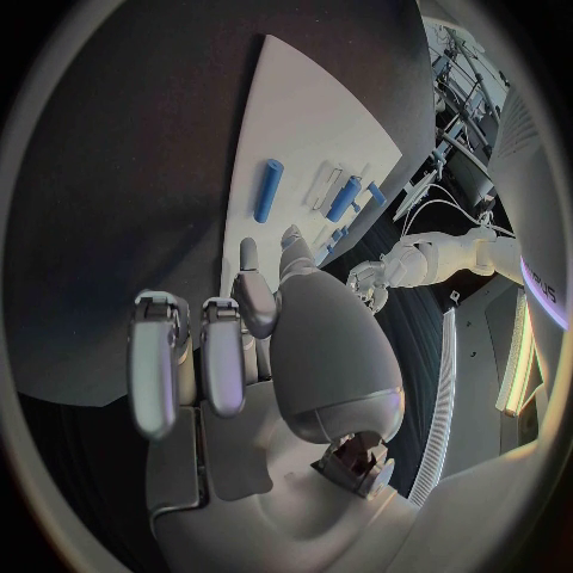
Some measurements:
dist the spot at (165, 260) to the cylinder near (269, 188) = 11 cm.
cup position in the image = Can't see any cup.
